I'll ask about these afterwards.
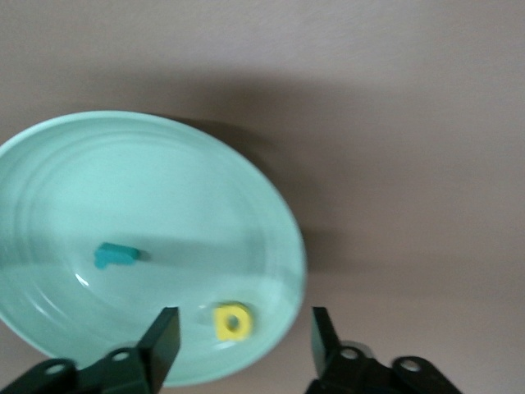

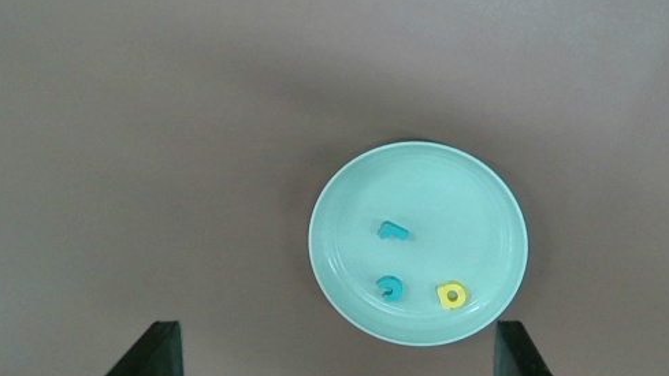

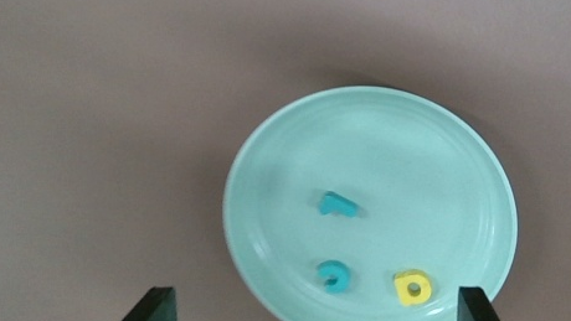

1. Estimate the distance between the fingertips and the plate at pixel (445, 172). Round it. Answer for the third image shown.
0.18 metres away.
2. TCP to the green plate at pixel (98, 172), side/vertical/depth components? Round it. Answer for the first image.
Go 0.09 metres left, 0.08 metres up and 0.03 metres forward.
